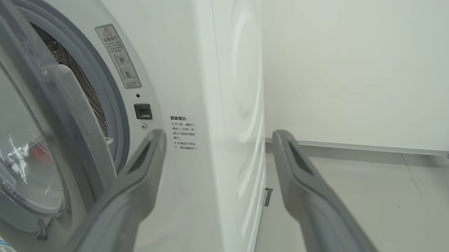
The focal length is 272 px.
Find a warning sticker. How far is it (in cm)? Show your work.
Pixel: (120, 56)
Edges: (103, 25), (135, 88)
Size in the image = sqrt((135 - 103)^2 + (88 - 25)^2) = 71 px
True size: about 7.7 cm
Depth = focal length * true size / size in the image = 272 * 7.7 / 71 = 29.5 cm
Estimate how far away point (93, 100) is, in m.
0.359
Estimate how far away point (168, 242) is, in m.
0.425
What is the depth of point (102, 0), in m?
0.272
